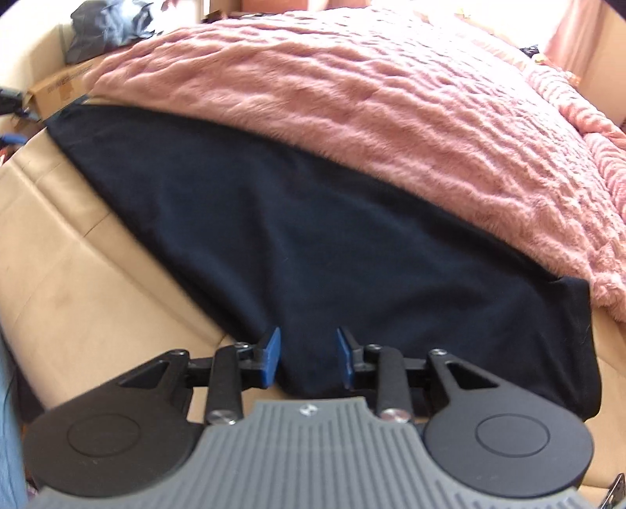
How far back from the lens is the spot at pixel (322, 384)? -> From the viewpoint of this photo, the spot at pixel (322, 384) is 18.5 centimeters away.
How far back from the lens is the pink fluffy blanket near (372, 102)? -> From the viewpoint of this photo, the pink fluffy blanket near (372, 102) is 35.7 centimeters away.
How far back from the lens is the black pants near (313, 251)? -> From the viewpoint of this photo, the black pants near (313, 251) is 25.1 centimeters away.
